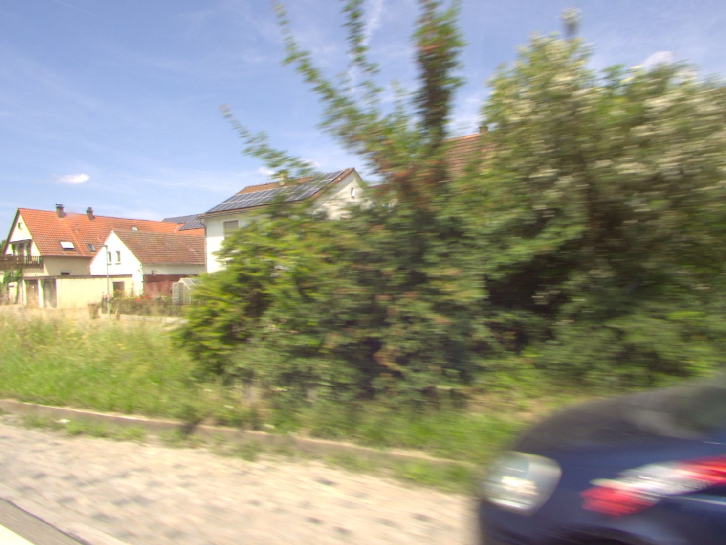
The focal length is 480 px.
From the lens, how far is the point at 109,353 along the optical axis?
6808 mm

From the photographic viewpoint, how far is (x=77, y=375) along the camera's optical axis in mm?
6474

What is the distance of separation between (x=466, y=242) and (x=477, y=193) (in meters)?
1.48

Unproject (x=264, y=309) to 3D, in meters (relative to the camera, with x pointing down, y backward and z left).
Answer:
(0.44, -5.79, 1.19)

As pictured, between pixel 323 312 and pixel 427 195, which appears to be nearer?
pixel 427 195

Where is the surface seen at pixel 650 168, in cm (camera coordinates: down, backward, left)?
(-88, -426, -255)

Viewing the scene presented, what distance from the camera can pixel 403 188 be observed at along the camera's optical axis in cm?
420

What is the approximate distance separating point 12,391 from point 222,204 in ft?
104

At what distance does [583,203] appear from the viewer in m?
4.99

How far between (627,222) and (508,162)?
58.5 inches

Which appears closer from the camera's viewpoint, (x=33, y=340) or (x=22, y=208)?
(x=33, y=340)

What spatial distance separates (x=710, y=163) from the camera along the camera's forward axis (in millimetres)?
4298

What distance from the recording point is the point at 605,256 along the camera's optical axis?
6109 mm

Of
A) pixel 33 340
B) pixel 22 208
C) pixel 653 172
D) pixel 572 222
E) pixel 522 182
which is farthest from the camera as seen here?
pixel 22 208

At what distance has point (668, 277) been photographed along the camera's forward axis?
5.55 m

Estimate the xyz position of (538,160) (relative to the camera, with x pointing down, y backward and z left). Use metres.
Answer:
(-1.12, -5.00, -1.83)

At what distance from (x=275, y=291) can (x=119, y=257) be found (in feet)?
145

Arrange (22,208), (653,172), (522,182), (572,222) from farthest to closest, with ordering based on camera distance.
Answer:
1. (22,208)
2. (522,182)
3. (572,222)
4. (653,172)

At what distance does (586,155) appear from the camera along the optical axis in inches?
201

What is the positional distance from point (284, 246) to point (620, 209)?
12.3 feet

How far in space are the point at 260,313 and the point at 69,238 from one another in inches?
2116

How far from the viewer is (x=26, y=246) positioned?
49833 mm

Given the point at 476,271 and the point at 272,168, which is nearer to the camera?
the point at 476,271
